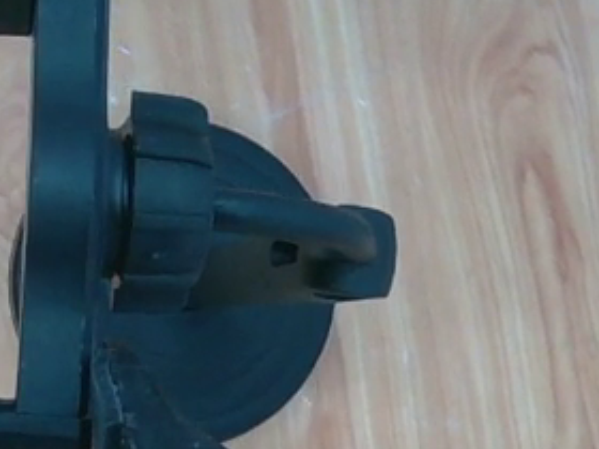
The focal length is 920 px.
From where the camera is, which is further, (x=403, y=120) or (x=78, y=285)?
(x=403, y=120)

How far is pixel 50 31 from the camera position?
12.8 cm

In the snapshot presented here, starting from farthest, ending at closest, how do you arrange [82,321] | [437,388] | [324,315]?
[437,388], [324,315], [82,321]

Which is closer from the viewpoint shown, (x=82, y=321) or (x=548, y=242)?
(x=82, y=321)

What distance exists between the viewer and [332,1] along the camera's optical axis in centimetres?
35.5

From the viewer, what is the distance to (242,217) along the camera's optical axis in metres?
0.172

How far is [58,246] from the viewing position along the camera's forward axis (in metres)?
0.122

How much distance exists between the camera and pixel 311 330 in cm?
33.0

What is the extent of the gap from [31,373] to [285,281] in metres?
0.076

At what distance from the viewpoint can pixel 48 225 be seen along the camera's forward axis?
122 mm

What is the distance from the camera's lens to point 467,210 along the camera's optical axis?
1.213 ft

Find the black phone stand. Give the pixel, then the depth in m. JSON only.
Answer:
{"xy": [69, 163], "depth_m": 0.124}

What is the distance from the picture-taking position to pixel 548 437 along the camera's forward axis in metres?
0.376

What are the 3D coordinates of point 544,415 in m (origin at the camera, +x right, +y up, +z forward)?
(0.087, -0.072, 0.376)

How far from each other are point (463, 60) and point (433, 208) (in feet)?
0.188

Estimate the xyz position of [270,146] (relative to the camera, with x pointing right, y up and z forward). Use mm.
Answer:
(-12, 28, 342)

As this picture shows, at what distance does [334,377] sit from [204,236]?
215 millimetres
